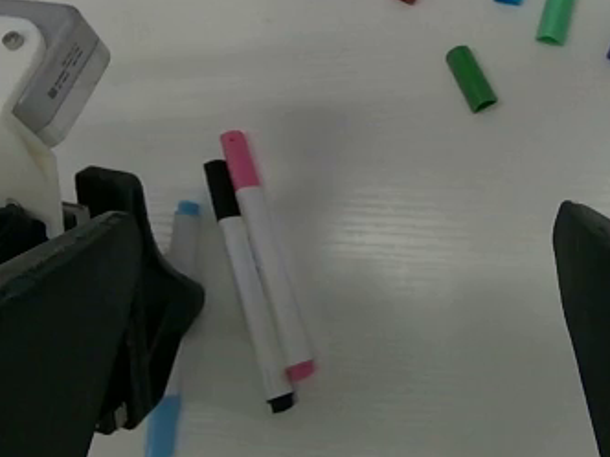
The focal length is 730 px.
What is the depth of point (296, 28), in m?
0.369
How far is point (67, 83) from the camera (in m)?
0.223
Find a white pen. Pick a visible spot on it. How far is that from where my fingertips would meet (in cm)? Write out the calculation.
Where the fingertips would meet: pixel (343, 225), depth ≈ 14.9 cm
White pen: pixel (252, 301), depth ≈ 33.8 cm
Ahead = object depth − fingertip depth = 33.8 − 14.9 = 18.9 cm
Right of the fingertips ≈ -4.9 cm
Down from the fingertips ≈ 6.0 cm
Distance = √(ahead² + right² + down²) = √(18.9² + (-4.9)² + 6.0²) = 20.4 cm
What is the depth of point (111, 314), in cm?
13.6
